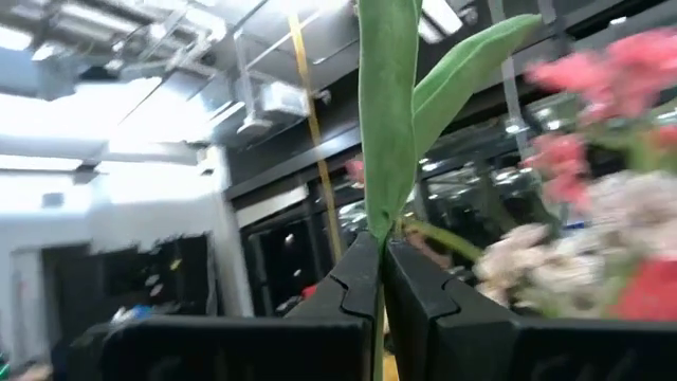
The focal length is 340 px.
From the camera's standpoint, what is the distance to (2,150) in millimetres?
2806

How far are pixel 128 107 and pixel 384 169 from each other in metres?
3.380

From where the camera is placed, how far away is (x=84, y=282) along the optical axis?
2.664 meters

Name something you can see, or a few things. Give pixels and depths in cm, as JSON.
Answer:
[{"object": "long leaves", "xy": [389, 116], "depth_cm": 10.1}]

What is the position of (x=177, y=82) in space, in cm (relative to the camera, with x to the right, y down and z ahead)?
(-131.3, -89.2, 271.5)

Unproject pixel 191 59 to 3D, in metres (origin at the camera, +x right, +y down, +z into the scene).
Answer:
(-1.109, -0.992, 2.519)

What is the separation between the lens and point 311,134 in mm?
3732

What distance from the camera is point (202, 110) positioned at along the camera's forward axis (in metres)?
3.280

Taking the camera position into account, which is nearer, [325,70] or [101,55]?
[101,55]

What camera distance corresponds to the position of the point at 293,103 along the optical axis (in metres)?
3.441

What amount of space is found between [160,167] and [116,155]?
0.472 metres

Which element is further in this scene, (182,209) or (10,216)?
(182,209)

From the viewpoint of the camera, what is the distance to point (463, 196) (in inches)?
129.12

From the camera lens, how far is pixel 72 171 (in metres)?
3.272

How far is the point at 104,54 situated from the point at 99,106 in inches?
25.03

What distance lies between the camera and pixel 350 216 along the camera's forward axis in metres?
3.653

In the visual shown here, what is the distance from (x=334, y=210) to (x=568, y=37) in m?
2.557

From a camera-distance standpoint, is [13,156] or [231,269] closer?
[13,156]
